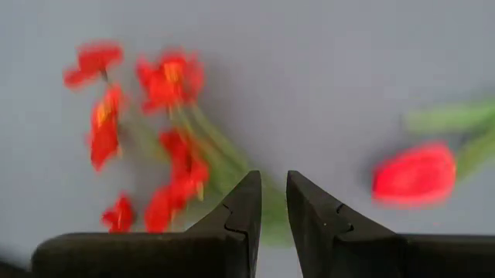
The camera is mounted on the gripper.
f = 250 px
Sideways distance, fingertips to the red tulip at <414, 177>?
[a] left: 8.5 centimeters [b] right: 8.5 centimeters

[b]

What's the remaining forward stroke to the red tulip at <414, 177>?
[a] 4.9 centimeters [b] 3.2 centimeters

[b]

